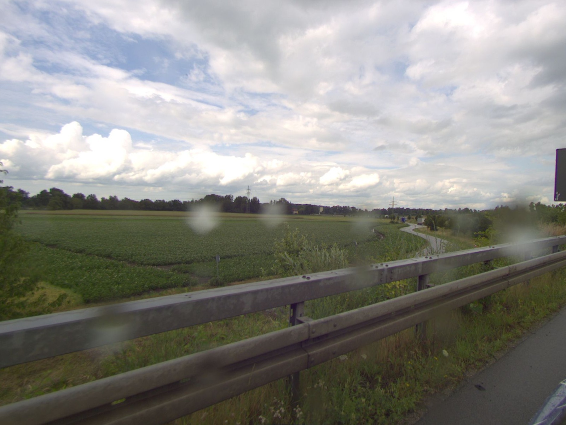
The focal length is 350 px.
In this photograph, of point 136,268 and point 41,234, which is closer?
point 136,268

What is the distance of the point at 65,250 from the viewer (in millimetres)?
43336

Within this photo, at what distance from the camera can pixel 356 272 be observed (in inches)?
1409

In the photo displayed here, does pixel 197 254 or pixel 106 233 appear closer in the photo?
pixel 197 254

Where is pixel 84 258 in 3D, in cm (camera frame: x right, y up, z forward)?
(-2167, -481, 3881)

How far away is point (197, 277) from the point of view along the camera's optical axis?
2915cm

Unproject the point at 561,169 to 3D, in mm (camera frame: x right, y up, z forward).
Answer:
(13525, 2020, 16798)

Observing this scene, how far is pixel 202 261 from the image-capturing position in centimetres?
4143

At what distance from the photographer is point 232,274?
103ft

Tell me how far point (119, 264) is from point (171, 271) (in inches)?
300

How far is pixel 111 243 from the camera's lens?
53445 millimetres

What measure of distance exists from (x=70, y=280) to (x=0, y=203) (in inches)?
789

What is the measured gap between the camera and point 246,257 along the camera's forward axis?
41.6 m

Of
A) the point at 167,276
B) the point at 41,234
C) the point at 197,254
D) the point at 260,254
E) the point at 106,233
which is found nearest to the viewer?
the point at 167,276

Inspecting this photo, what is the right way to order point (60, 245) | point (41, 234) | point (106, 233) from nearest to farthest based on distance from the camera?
point (60, 245) < point (41, 234) < point (106, 233)

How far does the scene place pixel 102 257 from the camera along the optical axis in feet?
142

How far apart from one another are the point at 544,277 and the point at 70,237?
6855 cm

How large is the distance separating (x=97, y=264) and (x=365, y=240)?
52.2 meters

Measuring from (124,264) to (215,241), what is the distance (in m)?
25.5

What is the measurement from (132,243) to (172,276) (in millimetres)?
30888

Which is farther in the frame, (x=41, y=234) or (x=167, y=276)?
(x=41, y=234)

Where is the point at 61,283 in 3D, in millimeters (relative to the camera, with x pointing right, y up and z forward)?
(-15663, -4822, 25230)

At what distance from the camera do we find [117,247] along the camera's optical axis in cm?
4954
